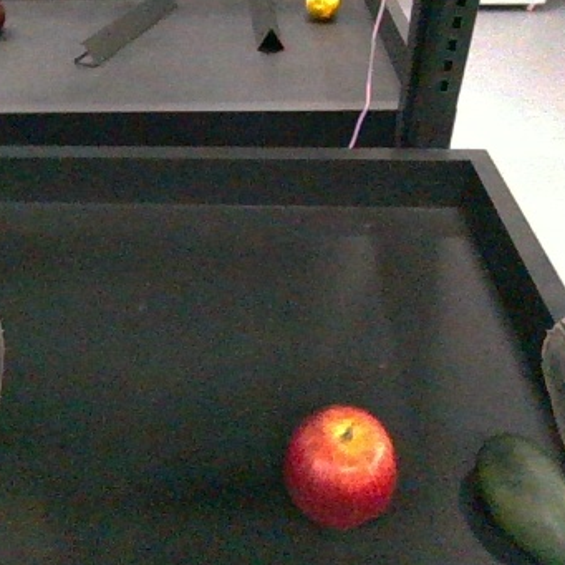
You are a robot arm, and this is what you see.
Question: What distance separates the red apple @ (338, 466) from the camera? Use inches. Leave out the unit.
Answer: 18.1

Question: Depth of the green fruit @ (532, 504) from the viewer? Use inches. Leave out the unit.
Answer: 17.7

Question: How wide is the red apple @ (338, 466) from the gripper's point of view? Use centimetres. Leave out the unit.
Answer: 8.2

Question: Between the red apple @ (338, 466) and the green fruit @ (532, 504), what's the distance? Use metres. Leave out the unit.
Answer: 0.134

